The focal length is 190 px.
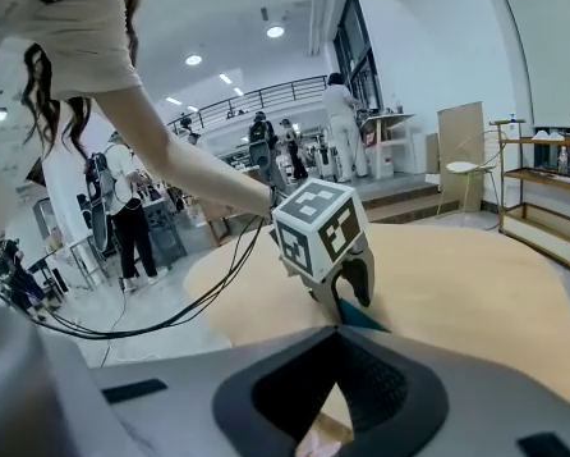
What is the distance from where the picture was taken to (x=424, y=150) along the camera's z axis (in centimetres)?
186.9

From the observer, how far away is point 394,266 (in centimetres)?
34.8

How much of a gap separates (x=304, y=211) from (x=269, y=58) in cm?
633.1

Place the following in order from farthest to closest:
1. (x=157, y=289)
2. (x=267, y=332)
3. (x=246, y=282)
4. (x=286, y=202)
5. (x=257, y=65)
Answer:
(x=257, y=65)
(x=157, y=289)
(x=246, y=282)
(x=267, y=332)
(x=286, y=202)

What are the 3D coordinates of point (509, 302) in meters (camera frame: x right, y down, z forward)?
(0.319, 0.114, 0.154)

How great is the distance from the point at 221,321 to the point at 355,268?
28.4cm

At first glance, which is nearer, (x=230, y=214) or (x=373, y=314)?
(x=373, y=314)

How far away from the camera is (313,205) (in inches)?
7.33

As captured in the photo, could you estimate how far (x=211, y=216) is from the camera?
197.2cm

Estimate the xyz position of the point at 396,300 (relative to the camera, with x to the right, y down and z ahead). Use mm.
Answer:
(176, 119, 268)

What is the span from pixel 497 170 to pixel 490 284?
1632mm

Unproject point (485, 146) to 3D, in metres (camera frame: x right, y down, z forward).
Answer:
(1.630, -0.727, 1.012)

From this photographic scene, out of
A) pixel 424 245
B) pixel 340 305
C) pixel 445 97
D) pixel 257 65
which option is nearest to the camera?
pixel 340 305

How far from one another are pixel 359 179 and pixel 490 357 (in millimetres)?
2729

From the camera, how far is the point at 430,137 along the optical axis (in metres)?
1.730

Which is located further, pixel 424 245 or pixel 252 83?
pixel 252 83

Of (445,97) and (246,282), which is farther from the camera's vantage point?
(445,97)

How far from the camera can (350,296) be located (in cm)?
31.9

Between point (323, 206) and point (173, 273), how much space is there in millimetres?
2508

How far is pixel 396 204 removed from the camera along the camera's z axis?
1.724 metres

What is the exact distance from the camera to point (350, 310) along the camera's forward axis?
0.935 feet

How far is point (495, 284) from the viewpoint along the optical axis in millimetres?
193

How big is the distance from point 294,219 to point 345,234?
55mm
